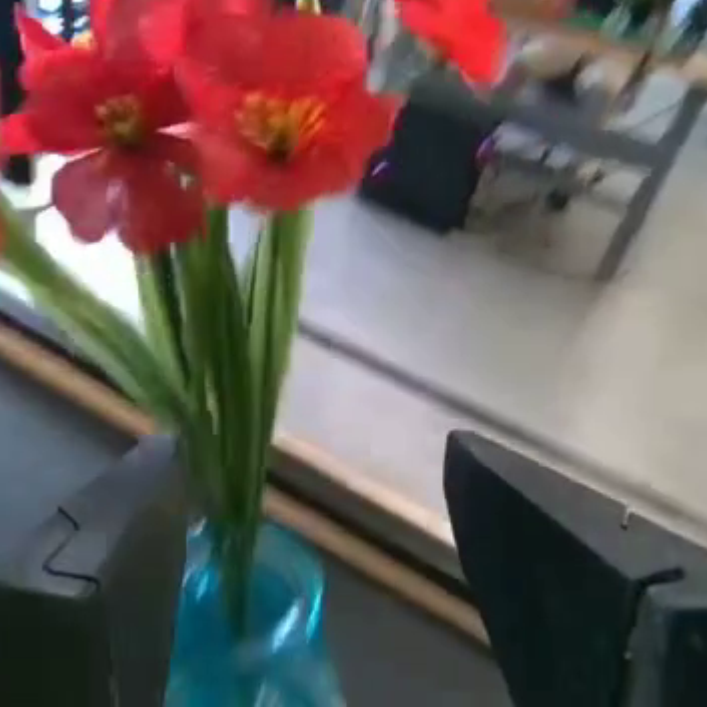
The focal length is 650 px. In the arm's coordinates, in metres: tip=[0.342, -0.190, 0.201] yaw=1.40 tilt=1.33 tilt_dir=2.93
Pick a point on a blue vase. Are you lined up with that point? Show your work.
Blue vase: at (263, 667)
Spot straight below the gripper: below the picture
Gap right in the picture ≈ 0.001 m
Gap up in the picture ≈ 0.024 m
Picture right, in the arm's axes = (cos(yaw), sin(yaw)) = (cos(1.40), sin(1.40)) = (0.170, 0.985)
Picture up, in the arm's axes = (-sin(yaw), cos(yaw)) = (-0.985, 0.170)
Move = gap right × picture right + gap up × picture up = 0.001 × (0.170, 0.985) + 0.024 × (-0.985, 0.170) = (-0.023, 0.005) m
Goal = tip + move = (0.342, -0.190) + (-0.023, 0.005) = (0.319, -0.185) m
Length of the move = √((-0.023)² + 0.005²) = 0.024 m
Lined up (within 0.02 m)? 0.024 ≥ 0.02, so no
